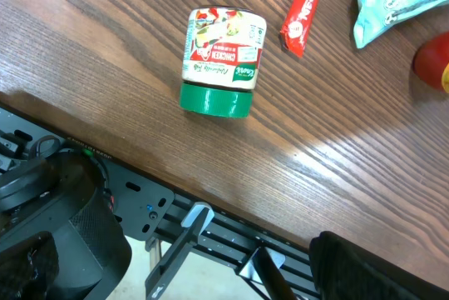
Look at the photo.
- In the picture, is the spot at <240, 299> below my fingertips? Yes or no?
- Yes.
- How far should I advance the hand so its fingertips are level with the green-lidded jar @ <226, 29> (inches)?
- 6.1 inches forward.
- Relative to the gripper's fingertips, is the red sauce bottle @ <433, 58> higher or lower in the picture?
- In the picture, the red sauce bottle @ <433, 58> appears higher than the gripper's fingertips.
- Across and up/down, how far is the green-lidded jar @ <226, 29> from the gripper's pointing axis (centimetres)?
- The alignment correction needed for the green-lidded jar @ <226, 29> in the tool frame is 3.1 centimetres right and 6.5 centimetres up.
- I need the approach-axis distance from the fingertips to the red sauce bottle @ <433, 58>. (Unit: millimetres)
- 232 millimetres in the pointing direction.
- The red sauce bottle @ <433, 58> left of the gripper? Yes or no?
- No.
